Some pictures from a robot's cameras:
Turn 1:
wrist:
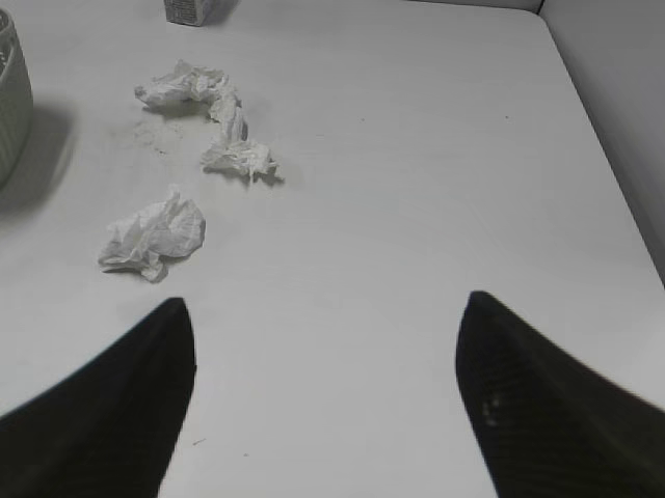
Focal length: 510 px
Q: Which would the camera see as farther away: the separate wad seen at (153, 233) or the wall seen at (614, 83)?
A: wall
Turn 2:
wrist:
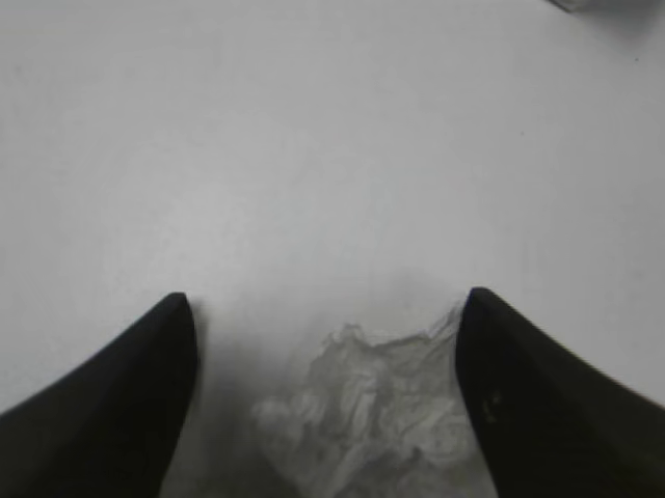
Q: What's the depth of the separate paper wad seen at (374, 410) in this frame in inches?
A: 4.4
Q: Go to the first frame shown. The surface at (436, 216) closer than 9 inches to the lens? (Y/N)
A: N
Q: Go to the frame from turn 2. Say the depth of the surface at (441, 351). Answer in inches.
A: 4.7
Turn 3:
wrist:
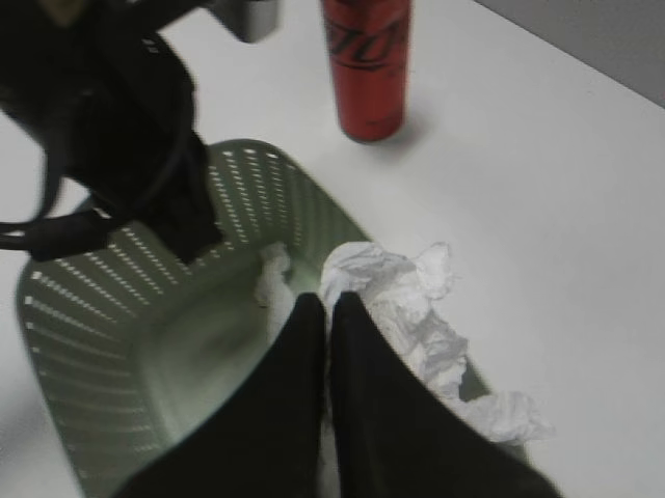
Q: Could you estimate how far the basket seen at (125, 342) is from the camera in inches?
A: 13.0
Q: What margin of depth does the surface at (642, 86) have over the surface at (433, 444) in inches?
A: 12.2
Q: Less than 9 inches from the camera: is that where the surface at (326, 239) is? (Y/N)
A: N
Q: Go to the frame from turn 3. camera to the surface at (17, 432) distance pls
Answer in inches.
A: 12.9
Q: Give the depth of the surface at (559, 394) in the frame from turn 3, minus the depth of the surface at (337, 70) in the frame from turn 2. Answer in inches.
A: 6.9
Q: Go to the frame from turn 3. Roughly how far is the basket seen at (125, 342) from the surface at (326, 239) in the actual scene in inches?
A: 5.8
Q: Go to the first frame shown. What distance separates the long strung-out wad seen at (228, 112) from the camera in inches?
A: 17.7
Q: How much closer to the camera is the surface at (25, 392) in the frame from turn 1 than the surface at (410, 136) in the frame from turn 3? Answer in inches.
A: 3.3
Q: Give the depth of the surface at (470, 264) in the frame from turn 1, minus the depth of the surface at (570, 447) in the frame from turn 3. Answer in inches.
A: 3.8
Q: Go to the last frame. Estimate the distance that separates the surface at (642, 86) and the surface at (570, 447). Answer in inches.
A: 10.2
